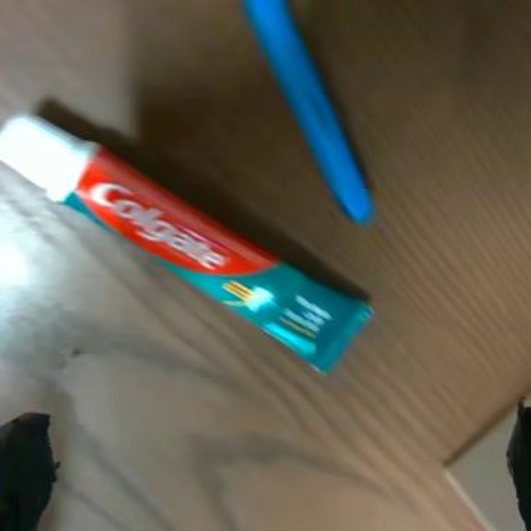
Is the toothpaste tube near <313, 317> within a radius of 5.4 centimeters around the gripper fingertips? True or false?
False

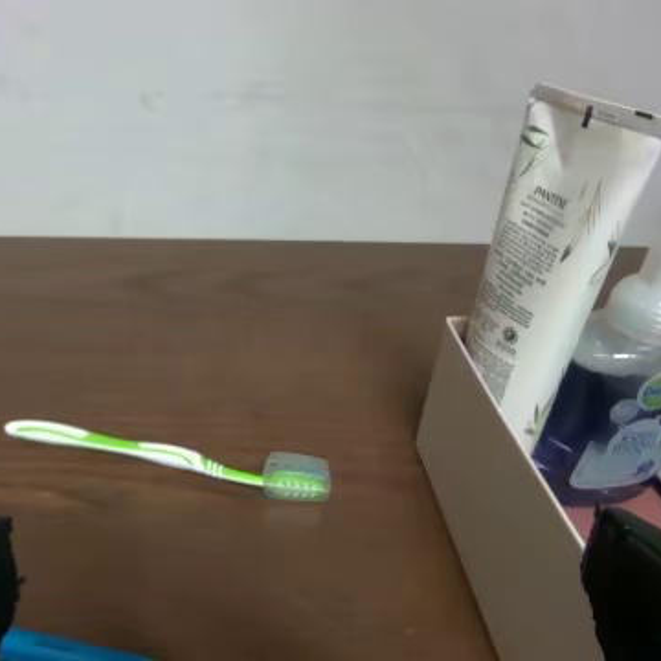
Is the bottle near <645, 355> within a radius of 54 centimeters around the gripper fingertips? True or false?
True

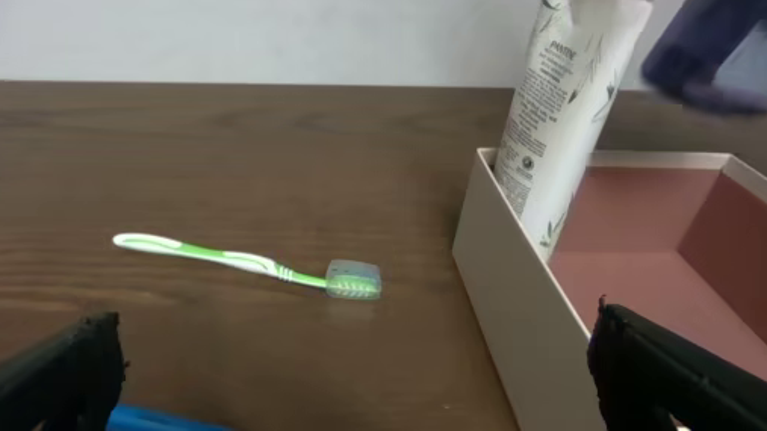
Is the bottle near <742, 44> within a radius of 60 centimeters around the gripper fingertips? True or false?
True

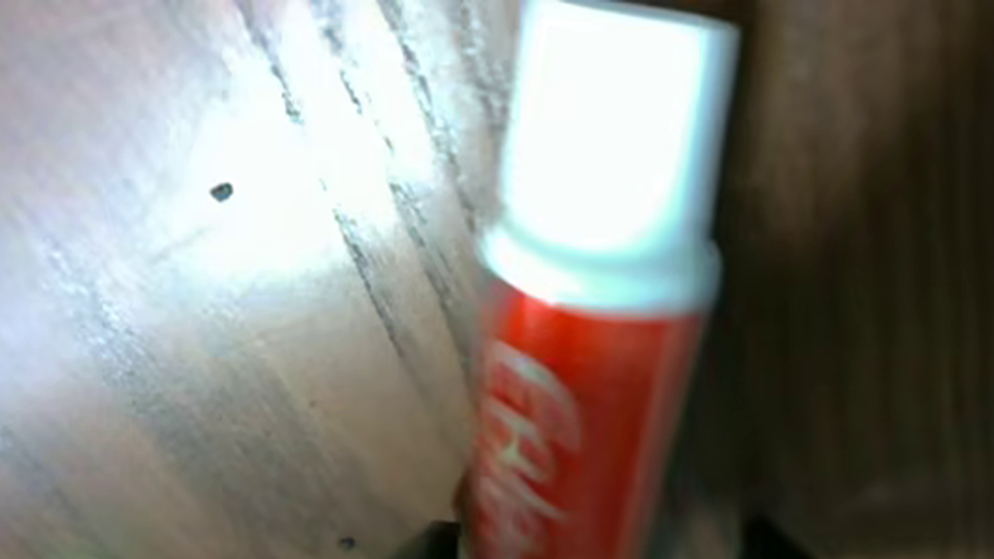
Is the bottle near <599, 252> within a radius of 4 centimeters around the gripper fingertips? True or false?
False

